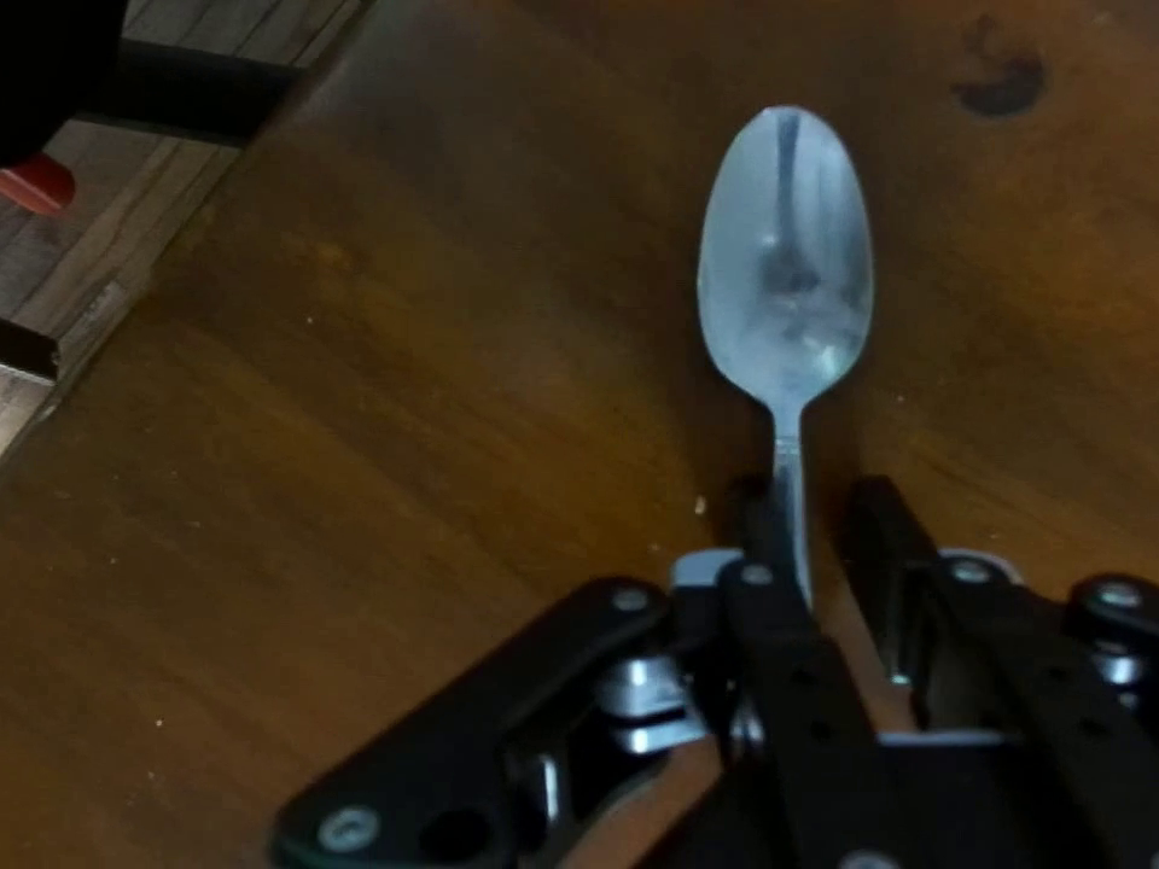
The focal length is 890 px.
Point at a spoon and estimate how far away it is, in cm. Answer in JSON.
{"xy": [787, 258], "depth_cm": 16.5}
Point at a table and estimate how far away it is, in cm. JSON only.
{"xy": [418, 424], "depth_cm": 17.6}
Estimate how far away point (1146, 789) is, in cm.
7.7
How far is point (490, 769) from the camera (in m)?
0.090
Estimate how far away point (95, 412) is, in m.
0.177
